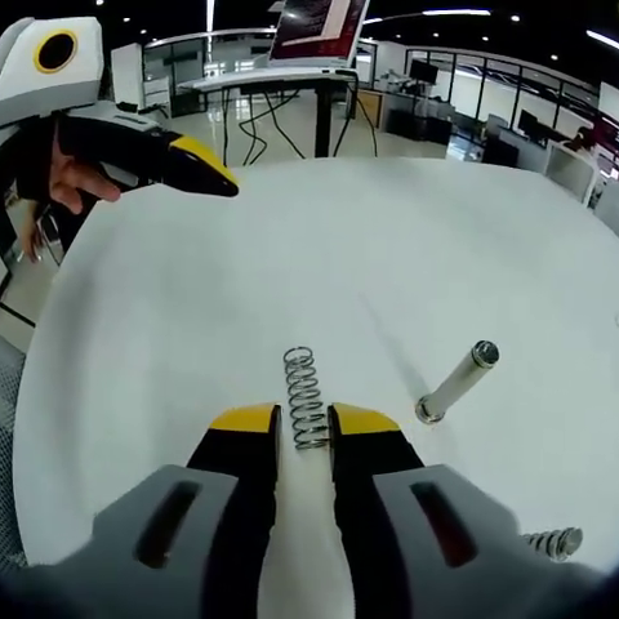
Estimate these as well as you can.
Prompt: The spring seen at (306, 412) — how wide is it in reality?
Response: I'd put it at 1.6 cm.

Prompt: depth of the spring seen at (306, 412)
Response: Looks like 12.5 cm.

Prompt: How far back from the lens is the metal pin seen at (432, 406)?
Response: Maybe 11.5 cm.

